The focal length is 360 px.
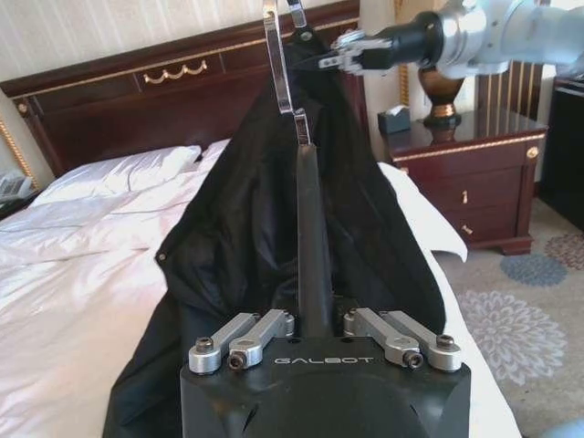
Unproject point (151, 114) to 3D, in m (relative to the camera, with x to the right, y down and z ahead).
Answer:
(-0.800, -0.615, 2.009)

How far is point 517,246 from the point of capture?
1663 mm

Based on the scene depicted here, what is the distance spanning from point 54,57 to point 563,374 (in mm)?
2691

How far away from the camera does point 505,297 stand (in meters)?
1.463

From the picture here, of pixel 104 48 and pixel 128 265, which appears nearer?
pixel 128 265

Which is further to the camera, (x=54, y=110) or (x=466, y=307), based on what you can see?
(x=54, y=110)

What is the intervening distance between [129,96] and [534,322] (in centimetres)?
219.1

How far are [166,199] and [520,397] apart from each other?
1347 mm

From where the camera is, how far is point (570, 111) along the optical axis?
1.705 metres

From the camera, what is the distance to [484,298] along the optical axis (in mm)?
1480

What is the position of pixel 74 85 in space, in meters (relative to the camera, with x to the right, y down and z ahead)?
(-1.198, -0.756, 1.939)

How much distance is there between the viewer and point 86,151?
7.018 ft

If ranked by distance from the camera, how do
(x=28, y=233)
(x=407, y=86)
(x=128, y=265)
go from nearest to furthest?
(x=128, y=265), (x=28, y=233), (x=407, y=86)

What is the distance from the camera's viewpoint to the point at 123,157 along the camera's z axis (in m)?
2.074

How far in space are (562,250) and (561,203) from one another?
0.356 metres

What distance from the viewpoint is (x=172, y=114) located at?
6.574 feet

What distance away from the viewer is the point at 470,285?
156.4 cm

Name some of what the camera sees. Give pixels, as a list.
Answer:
- hanger (310, 228)
- raised jacket (229, 245)
